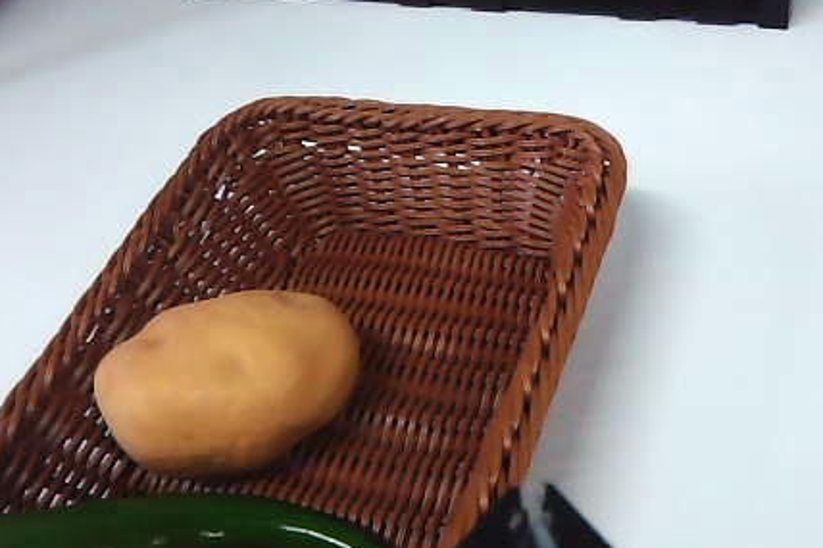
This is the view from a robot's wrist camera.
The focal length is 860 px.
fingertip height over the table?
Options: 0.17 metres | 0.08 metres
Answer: 0.17 metres
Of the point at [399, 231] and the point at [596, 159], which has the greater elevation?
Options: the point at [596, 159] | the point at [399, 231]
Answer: the point at [596, 159]
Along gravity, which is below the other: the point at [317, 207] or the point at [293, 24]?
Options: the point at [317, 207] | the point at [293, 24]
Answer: the point at [293, 24]
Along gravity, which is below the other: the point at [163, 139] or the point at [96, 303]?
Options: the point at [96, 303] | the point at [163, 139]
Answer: the point at [163, 139]
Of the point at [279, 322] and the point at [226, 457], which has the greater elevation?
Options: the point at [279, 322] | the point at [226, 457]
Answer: the point at [279, 322]
